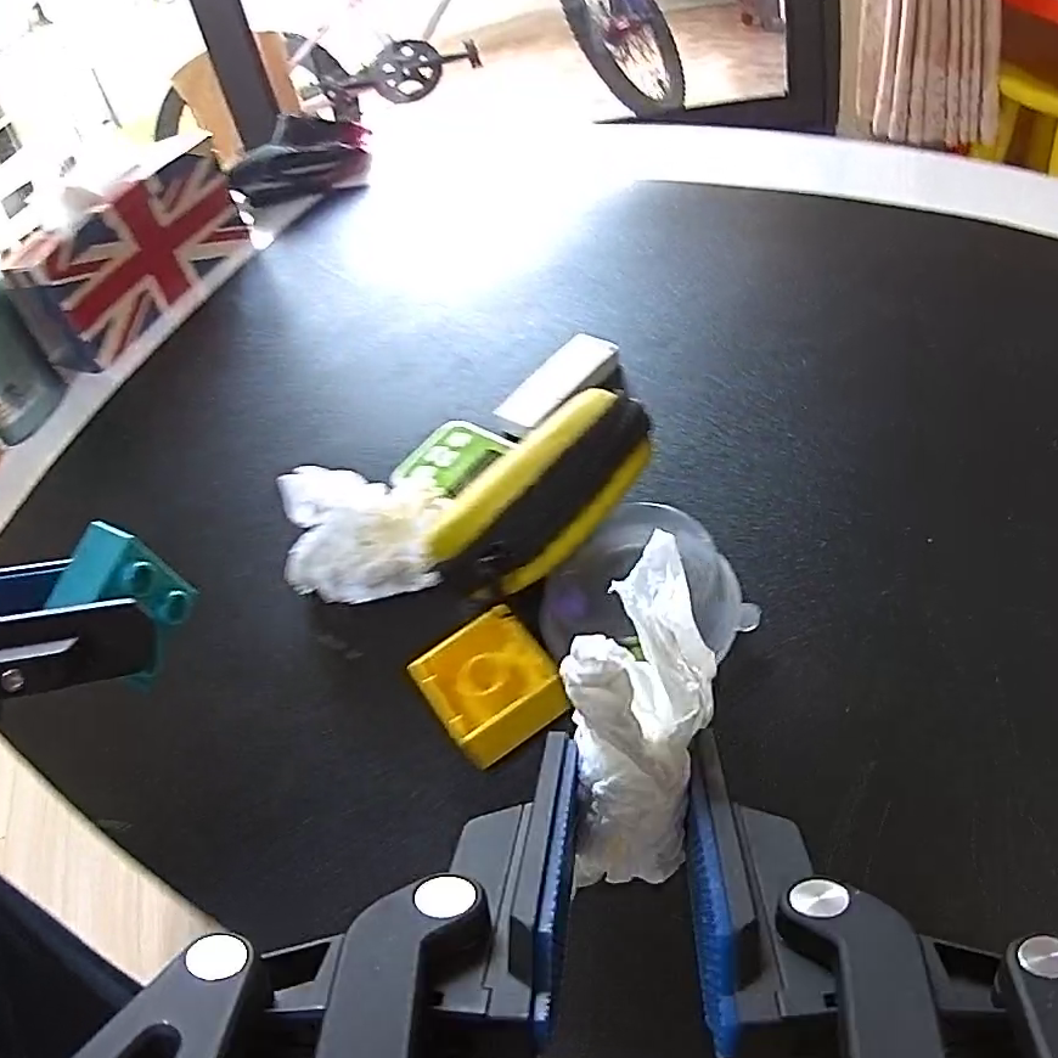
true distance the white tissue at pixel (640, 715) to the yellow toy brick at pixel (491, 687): 11.1 centimetres.
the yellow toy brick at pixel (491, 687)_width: 3.4 centimetres.
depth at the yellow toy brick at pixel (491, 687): 20.6 centimetres.
